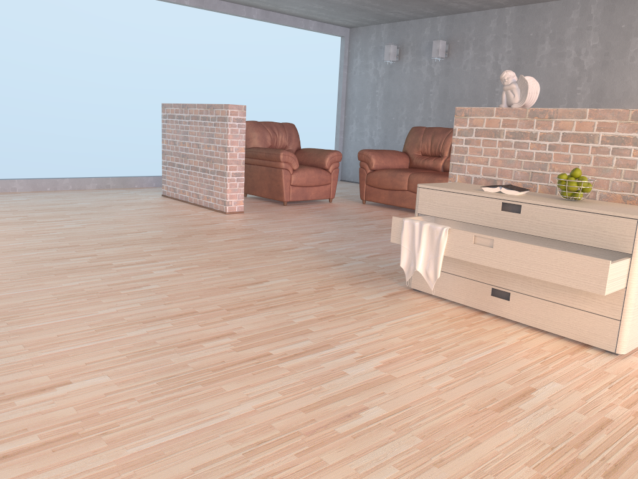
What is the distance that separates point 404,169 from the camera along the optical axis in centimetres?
634

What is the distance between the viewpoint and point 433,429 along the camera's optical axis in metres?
1.71

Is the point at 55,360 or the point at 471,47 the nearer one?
the point at 55,360

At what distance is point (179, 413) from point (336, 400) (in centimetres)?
51

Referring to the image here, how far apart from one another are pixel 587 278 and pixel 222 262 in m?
2.19

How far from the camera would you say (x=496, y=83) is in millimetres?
7109

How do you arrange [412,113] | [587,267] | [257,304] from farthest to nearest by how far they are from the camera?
[412,113] → [257,304] → [587,267]

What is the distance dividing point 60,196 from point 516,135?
4936 millimetres

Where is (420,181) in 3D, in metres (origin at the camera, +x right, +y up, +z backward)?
(1.10, 0.62, -5.98)

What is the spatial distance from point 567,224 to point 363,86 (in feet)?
22.4

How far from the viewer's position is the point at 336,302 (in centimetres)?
290

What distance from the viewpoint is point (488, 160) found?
323 cm

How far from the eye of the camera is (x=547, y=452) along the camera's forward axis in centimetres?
162

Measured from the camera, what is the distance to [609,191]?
275 centimetres

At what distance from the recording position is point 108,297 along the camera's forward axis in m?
2.78

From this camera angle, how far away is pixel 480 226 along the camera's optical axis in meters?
2.95

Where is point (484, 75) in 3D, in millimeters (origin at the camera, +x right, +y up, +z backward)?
(2165, 2149, -7231)

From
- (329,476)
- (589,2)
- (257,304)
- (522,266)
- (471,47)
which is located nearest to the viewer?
(329,476)

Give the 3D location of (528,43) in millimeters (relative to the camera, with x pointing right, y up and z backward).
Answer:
(2553, 2393, -6749)

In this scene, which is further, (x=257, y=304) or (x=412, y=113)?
(x=412, y=113)

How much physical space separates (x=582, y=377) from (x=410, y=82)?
666cm

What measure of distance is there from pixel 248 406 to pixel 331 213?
4152mm

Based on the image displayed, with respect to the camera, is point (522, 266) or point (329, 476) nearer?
point (329, 476)
